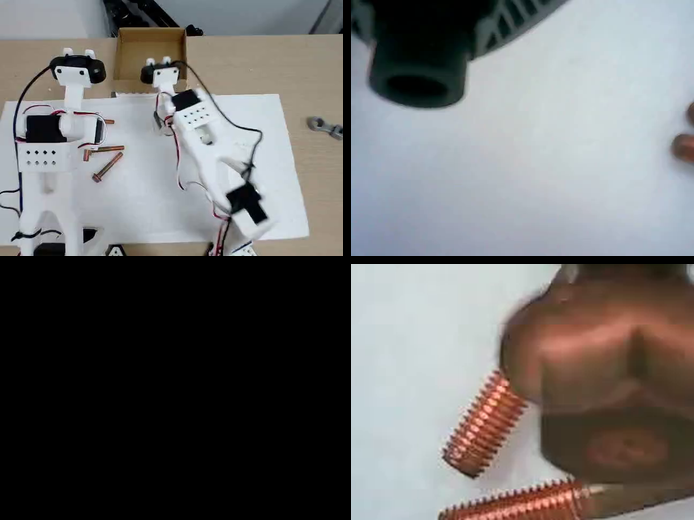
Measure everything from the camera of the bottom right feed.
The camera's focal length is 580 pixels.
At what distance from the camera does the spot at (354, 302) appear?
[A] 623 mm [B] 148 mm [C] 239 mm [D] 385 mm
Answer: [C]
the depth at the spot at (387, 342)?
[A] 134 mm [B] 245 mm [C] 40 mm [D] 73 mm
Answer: [B]
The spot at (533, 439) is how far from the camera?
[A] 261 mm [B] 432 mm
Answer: [A]
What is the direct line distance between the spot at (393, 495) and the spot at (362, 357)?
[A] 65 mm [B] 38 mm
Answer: [A]
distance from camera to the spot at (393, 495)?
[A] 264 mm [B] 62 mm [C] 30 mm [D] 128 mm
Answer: [A]
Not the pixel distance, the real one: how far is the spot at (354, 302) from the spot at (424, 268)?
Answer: 33 mm
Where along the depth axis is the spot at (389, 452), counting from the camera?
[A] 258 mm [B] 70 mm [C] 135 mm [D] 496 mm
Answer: [A]
